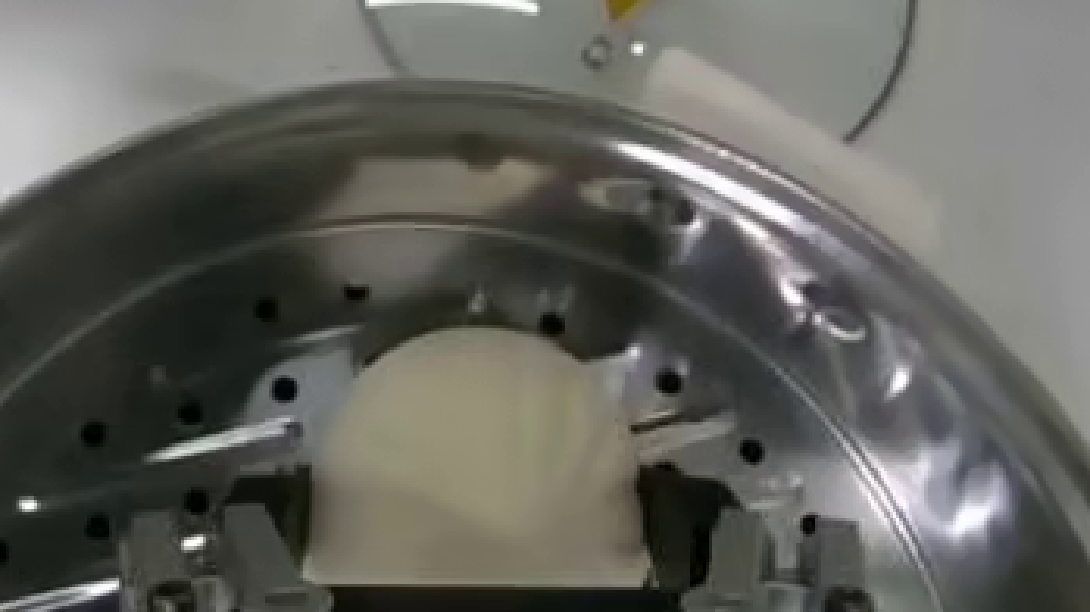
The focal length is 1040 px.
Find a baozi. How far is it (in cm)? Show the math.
Location: (473, 451)
Opposite edges: (317, 457), (635, 457)
Apparent span = 635 - 317 = 318 px
Physical span ~ 7.3 cm
Distance from the camera = focal length * physical span / apparent span = 1040 * 7.3 / 318 = 23.9 cm
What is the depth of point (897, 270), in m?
0.21
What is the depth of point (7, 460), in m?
0.25
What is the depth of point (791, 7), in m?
0.51
